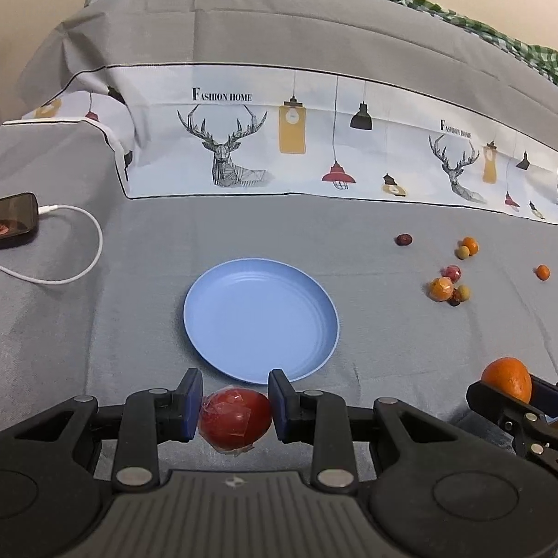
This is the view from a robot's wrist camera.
Question: To get the phone centred in the shot as soon as possible, should the camera turn right or left?
Answer: left

Question: If a photographer sorted just the phone and the red fruit at (235, 417) into near and far layers, would the red fruit at (235, 417) go in the background or the foreground?
Answer: the foreground

Question: Cutting the print down the middle and keeping only the right piece, would you still have most of the phone?
Answer: no

Question: If a spotlight crossed the photo starting at the right edge, would it light the orange fruit at (506, 374) before or after lighting the centre?
Answer: before

Question: From the camera's view, is it untrue that the red fruit at (235, 417) is not to the right of the orange fruit at (506, 374)?
Answer: no

Question: Rotate this image 180 degrees: would the phone then appear higher than the orange fruit at (506, 374)?
Answer: no

